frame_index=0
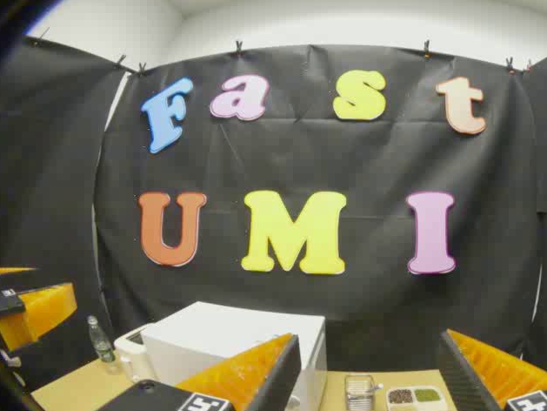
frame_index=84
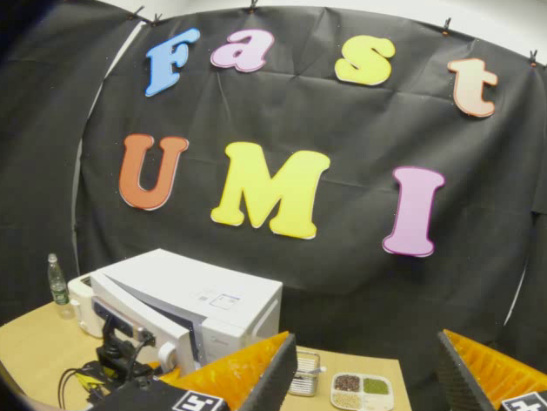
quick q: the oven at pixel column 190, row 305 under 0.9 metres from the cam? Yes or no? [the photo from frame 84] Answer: yes
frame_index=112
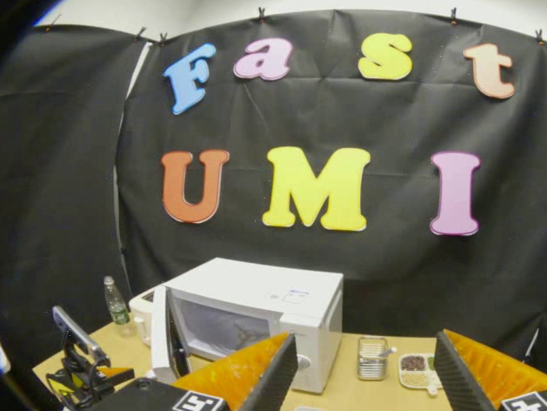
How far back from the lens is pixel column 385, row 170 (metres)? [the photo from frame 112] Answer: Around 0.841 metres.
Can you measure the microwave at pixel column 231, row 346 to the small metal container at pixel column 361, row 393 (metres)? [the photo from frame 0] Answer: 0.358 metres or so.
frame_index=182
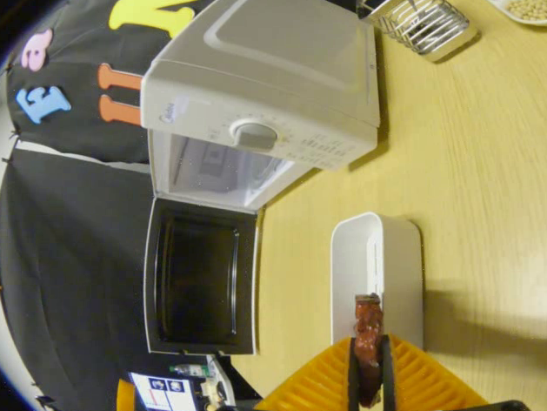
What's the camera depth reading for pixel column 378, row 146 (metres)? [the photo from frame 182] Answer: I'd say 0.271 metres.
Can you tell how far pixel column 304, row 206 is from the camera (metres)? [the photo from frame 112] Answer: Approximately 0.935 metres.
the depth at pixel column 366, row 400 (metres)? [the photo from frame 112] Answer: That's 0.455 metres.
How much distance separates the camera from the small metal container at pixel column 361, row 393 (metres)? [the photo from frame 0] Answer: It's 0.534 metres away.
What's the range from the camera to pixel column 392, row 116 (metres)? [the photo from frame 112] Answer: Close to 0.833 metres.
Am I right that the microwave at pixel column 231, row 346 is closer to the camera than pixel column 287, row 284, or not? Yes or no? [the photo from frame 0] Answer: yes
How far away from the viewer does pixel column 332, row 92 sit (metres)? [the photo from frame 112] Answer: That's 0.899 metres.
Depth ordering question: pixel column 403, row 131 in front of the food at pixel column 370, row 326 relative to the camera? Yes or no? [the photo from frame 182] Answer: no
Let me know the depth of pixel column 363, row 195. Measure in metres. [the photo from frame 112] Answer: I'd say 0.866 metres.
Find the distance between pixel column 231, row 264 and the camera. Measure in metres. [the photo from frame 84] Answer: 0.922 metres from the camera.
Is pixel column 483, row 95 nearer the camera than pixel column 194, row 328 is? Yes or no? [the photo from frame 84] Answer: no
